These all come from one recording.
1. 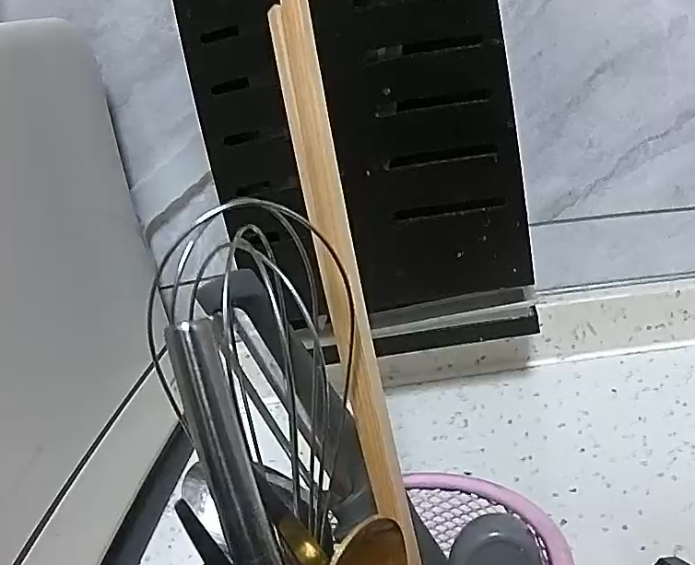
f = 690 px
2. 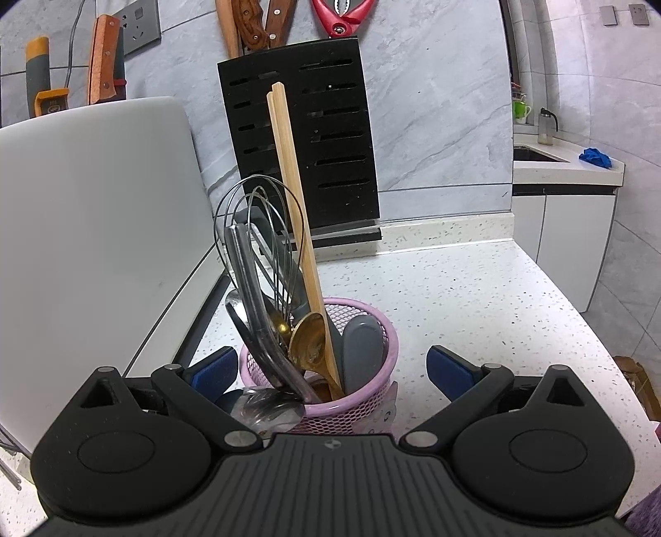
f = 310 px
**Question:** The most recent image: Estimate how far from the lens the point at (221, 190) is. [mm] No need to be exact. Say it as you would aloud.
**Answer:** three hundred ninety millimetres

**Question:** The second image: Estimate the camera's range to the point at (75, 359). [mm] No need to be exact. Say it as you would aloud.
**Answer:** one hundred forty-four millimetres

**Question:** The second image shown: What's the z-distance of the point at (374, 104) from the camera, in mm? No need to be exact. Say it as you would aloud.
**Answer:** three hundred thirty-two millimetres

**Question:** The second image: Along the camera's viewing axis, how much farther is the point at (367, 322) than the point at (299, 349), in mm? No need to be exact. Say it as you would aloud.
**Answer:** thirty millimetres

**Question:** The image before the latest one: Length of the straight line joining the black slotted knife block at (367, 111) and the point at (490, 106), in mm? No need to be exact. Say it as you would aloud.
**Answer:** fifty-nine millimetres

